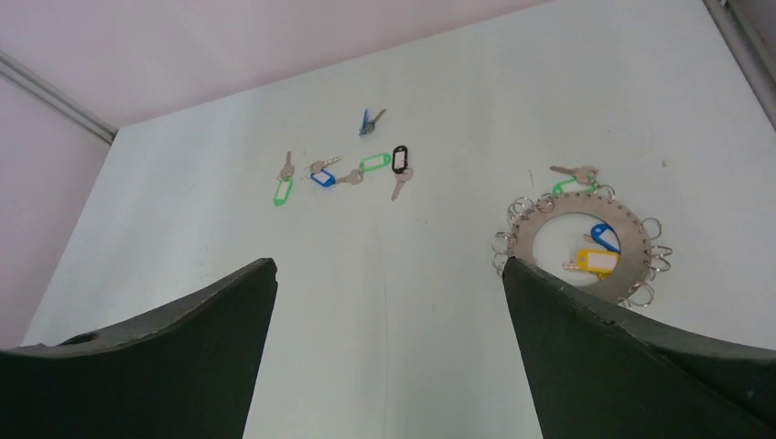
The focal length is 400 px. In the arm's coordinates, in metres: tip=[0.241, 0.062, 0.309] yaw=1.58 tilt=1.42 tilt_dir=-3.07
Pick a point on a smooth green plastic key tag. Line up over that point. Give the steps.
Smooth green plastic key tag: at (566, 187)
Going straight down, the gripper lands at: (500, 378)
Offset right in the image: about 0.103 m
Offset up in the image: about 0.206 m
Image right, in the arm's axes = (cos(yaw), sin(yaw)) = (cos(1.58), sin(1.58)) = (-0.009, 1.000)
Image up, in the arm's axes = (-sin(yaw), cos(yaw)) = (-1.000, -0.009)
Move = offset right * image right + offset up * image up = 0.103 * (-0.009, 1.000) + 0.206 * (-1.000, -0.009) = (-0.207, 0.101) m
Target = tip + move = (0.241, 0.062) + (-0.207, 0.101) = (0.034, 0.163) m
Distance to move = sqrt((-0.207)^2 + 0.101^2) = 0.230 m
Already lined up (within 0.02 m)? 0.230 >= 0.02, so no
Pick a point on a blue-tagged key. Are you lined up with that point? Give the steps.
Blue-tagged key: at (602, 233)
Going straight down, the gripper lands at: (500, 378)
Offset right in the image: about 0.125 m
Offset up in the image: about 0.140 m
Image right, in the arm's axes = (cos(yaw), sin(yaw)) = (cos(1.58), sin(1.58)) = (-0.009, 1.000)
Image up, in the arm's axes = (-sin(yaw), cos(yaw)) = (-1.000, -0.009)
Move = offset right * image right + offset up * image up = 0.125 * (-0.009, 1.000) + 0.140 * (-1.000, -0.009) = (-0.141, 0.124) m
Target = tip + move = (0.241, 0.062) + (-0.141, 0.124) = (0.100, 0.186) m
Distance to move = sqrt((-0.141)^2 + 0.124^2) = 0.188 m
Lined up (within 0.02 m)? 0.188 >= 0.02, so no
